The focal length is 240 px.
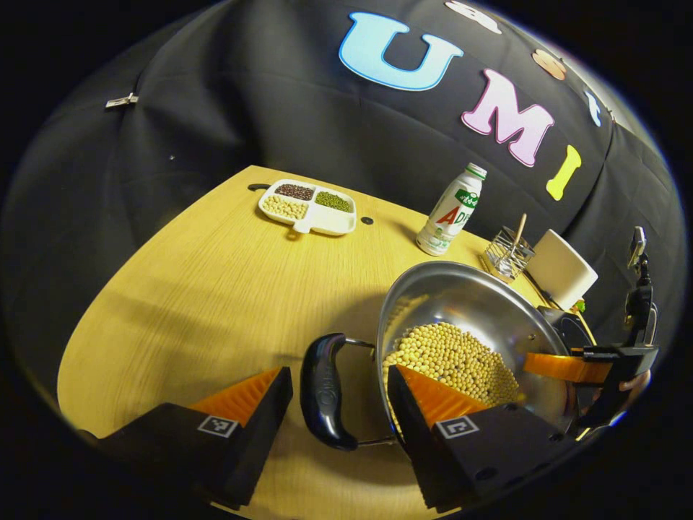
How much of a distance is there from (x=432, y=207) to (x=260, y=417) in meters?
0.746

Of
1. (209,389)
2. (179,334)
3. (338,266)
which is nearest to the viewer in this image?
(209,389)

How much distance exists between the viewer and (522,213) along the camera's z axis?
669mm

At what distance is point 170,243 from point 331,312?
20.6 centimetres

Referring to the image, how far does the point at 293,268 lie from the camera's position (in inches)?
10.37

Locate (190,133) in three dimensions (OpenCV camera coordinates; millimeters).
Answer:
(-396, -373, 406)

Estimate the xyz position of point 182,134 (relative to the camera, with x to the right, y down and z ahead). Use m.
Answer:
(-0.419, -0.374, 0.397)

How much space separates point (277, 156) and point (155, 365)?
0.559 meters

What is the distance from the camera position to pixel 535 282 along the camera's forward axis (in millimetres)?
516

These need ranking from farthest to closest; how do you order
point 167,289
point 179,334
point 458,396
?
point 167,289, point 179,334, point 458,396

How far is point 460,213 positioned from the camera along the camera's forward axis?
0.363 meters

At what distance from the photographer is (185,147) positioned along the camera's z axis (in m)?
0.427

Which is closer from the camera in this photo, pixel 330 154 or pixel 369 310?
pixel 369 310

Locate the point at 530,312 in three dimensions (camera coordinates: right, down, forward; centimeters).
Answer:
(24.7, 7.7, 23.0)

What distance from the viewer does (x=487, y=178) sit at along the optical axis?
0.619 metres

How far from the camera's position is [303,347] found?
0.608 feet

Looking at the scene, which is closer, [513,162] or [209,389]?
[209,389]

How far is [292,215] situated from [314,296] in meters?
0.156

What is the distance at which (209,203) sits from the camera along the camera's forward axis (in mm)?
303

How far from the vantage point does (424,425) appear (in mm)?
69

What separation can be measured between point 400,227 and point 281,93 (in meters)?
0.468

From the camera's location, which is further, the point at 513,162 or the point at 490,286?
the point at 513,162

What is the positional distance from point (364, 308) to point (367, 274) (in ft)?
0.223
